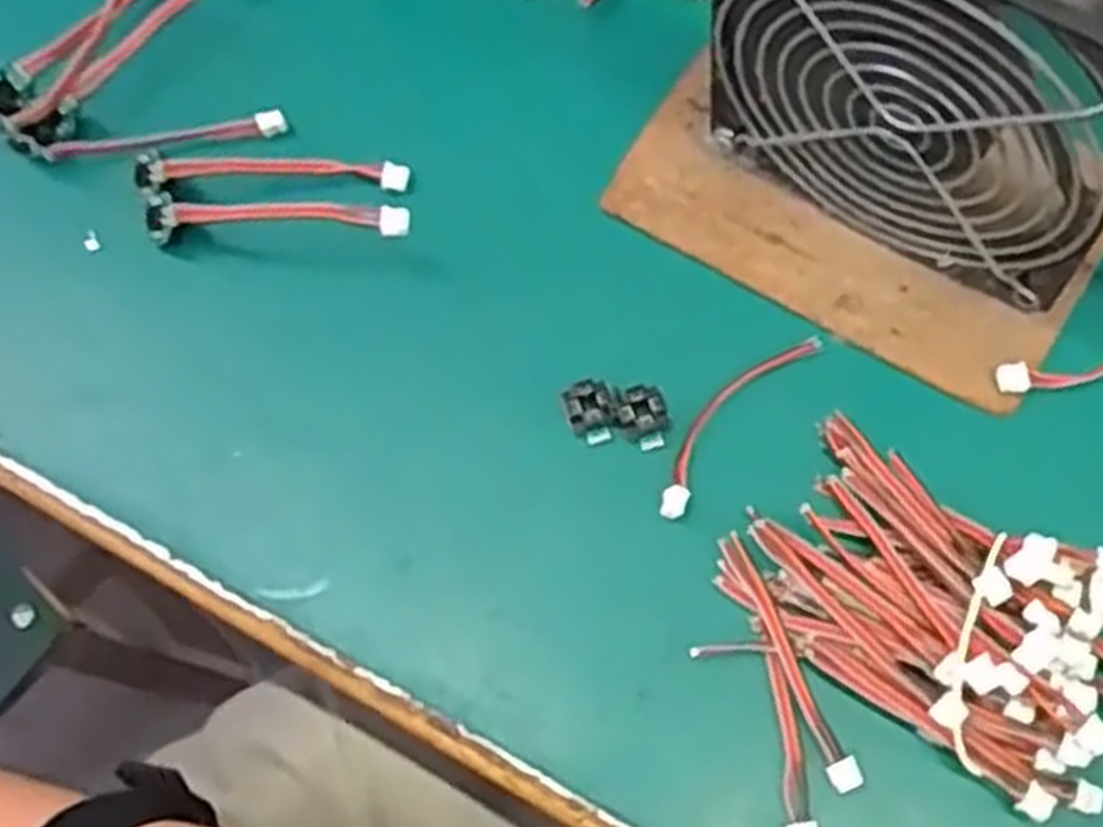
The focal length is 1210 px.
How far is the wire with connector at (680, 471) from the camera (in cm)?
36.0
